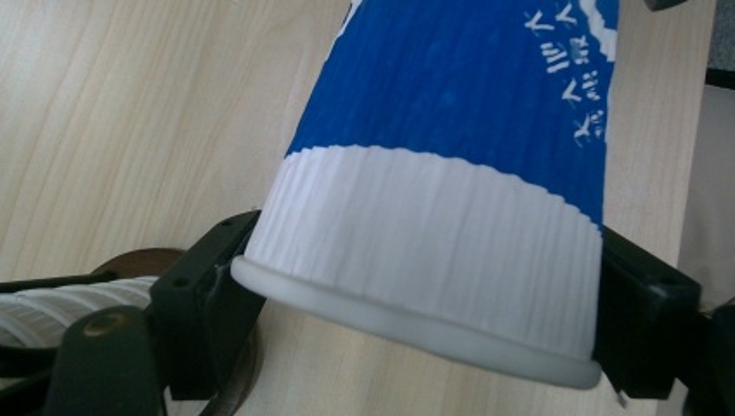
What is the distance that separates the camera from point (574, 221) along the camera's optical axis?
0.064m

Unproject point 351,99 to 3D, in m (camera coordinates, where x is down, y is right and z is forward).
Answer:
(-0.019, -0.003, 0.067)

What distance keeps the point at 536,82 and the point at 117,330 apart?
8.1 centimetres

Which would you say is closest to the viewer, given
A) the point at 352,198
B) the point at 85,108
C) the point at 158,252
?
the point at 352,198

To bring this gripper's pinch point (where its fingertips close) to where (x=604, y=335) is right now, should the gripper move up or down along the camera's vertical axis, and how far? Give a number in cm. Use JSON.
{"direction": "down", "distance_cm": 1.9}

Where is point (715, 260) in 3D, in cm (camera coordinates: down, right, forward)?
(4.1, 27.3, 29.4)

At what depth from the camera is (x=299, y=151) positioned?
71 mm

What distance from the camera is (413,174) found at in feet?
0.198

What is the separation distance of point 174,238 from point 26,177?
0.097 metres

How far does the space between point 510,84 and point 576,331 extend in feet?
0.139

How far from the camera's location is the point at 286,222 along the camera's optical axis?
6.7cm

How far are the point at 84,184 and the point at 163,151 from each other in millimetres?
51

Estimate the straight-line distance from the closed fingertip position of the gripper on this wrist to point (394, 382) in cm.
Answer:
12.2

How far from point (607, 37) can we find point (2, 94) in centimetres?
31.0

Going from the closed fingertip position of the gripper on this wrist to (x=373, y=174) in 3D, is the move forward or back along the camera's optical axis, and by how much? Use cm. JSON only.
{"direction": "back", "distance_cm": 5.2}

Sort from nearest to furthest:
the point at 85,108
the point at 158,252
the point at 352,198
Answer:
the point at 352,198 < the point at 158,252 < the point at 85,108

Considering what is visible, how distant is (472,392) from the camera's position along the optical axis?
0.652 ft

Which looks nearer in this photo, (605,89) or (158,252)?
(605,89)

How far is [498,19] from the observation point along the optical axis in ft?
0.207

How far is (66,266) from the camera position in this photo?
213 mm

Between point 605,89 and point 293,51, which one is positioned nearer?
point 605,89

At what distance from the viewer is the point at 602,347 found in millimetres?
77

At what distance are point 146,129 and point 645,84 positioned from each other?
29.2cm

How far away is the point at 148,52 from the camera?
0.742 ft

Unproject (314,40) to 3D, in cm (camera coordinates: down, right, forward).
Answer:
(-10.0, -3.2, 22.4)

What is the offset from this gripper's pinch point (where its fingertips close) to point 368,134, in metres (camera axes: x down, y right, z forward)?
(-0.020, -0.009, -0.050)

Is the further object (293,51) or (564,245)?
(293,51)
